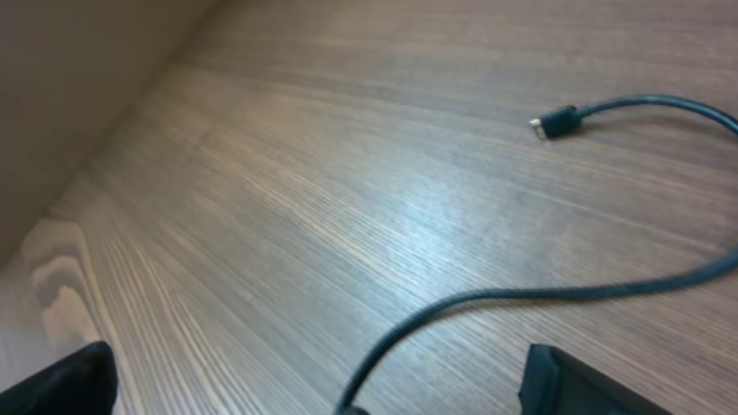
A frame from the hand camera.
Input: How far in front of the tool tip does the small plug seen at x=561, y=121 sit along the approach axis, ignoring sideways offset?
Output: Still 21.9 cm.
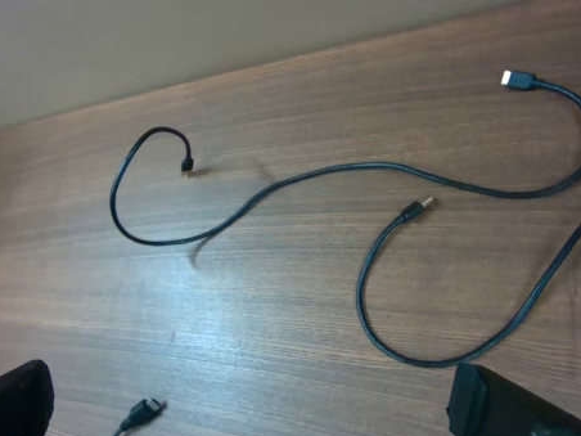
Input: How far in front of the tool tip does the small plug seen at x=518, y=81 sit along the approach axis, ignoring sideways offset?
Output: Still 35.5 cm.
